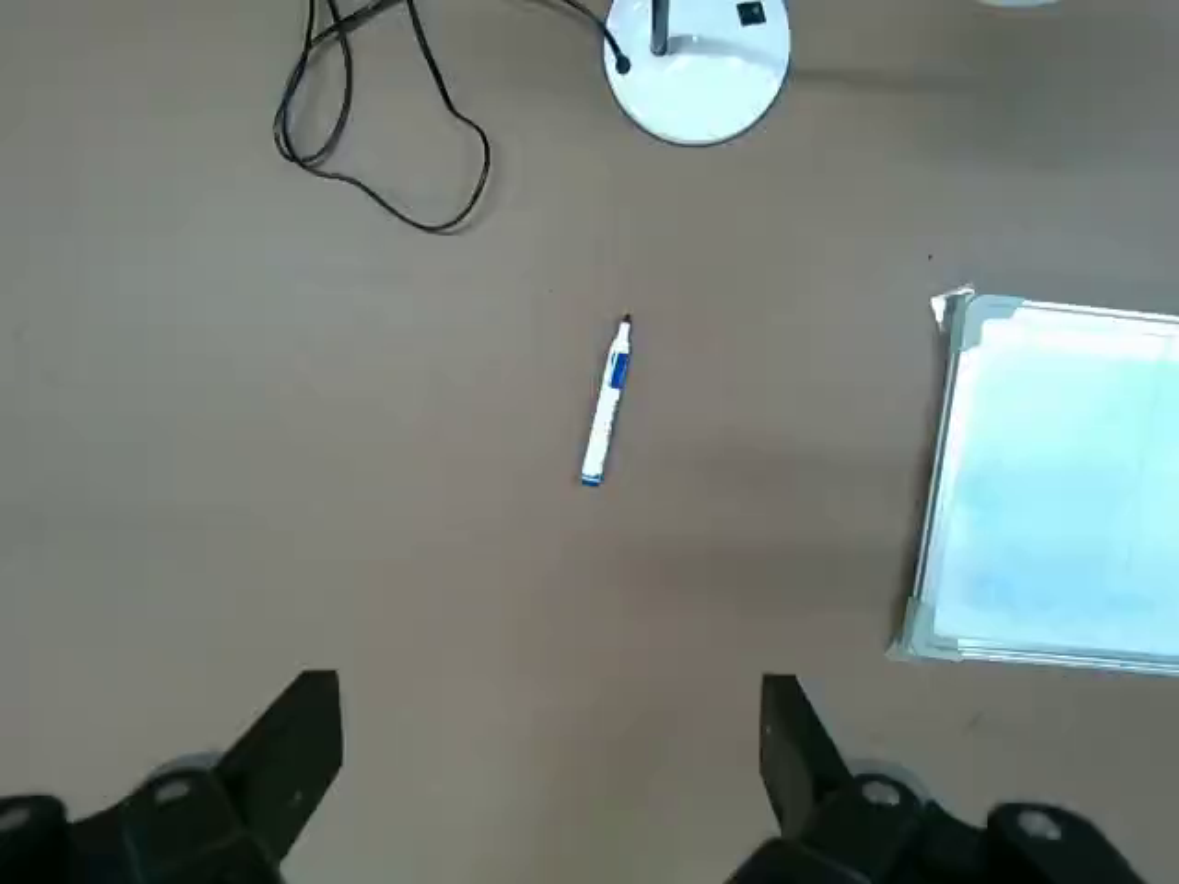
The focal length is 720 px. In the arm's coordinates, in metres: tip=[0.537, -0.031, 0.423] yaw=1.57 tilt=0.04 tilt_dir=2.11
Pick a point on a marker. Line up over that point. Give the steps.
Marker: pixel (619, 350)
Spot straight below the gripper: (573, 460)
Error right in the picture ≈ 0.036 m
Error up in the picture ≈ 0.086 m
Picture right, in the arm's axes = (cos(yaw), sin(yaw)) = (cos(1.57), sin(1.57)) = (0.001, 1.000)
Picture up, in the arm's axes = (-sin(yaw), cos(yaw)) = (-1.000, 0.001)
Move = error right × picture right + error up × picture up = 0.036 × (0.001, 1.000) + 0.086 × (-1.000, 0.001) = (-0.086, 0.036) m
Target = tip + move = (0.537, -0.031) + (-0.086, 0.036) = (0.451, 0.005) m
Distance to move = √((-0.086)² + 0.036²) = 0.093 m
Lined up before moving (within 0.02 m)? 0.093 ≥ 0.02, so no
